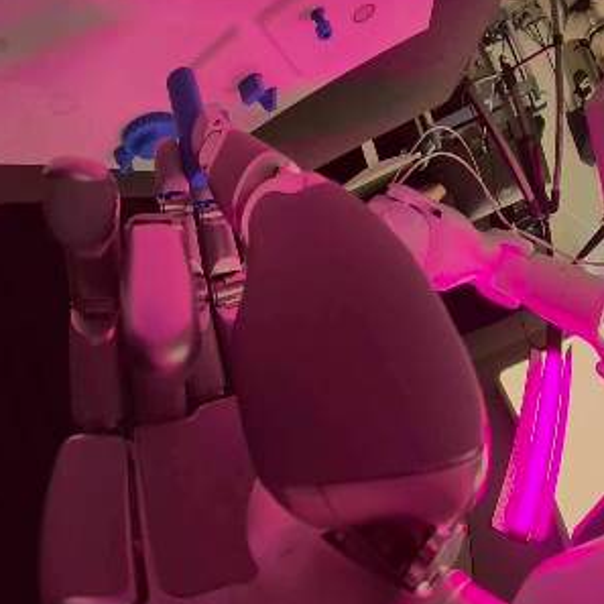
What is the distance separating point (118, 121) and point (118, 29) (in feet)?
0.326

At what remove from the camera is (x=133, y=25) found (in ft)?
0.366

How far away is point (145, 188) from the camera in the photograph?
0.377 m

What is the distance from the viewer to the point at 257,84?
0.698ft

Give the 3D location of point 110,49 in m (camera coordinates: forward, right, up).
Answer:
(0.119, -0.127, 0.129)

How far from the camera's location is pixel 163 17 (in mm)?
119

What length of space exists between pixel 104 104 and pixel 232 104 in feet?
0.462

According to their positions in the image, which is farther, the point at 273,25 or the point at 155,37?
the point at 273,25

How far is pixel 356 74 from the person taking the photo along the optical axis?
0.306 m

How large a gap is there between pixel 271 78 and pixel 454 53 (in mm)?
334

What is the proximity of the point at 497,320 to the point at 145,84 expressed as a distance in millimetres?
3241

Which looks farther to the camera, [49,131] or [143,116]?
[143,116]

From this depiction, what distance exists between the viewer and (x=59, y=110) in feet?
0.448

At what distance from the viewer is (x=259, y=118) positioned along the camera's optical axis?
0.320 metres

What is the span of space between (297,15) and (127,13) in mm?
128

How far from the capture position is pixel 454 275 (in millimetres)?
394

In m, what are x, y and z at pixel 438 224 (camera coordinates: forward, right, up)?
(0.348, 0.189, 0.078)

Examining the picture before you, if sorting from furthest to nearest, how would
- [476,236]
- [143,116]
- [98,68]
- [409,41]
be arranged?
[476,236] > [409,41] > [143,116] > [98,68]

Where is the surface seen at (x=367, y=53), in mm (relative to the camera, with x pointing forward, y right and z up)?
(259, 82, 225)

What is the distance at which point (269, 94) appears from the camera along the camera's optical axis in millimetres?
245

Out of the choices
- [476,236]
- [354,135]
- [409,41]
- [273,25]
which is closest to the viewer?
[273,25]

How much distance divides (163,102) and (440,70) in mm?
460

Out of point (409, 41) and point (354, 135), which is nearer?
point (409, 41)
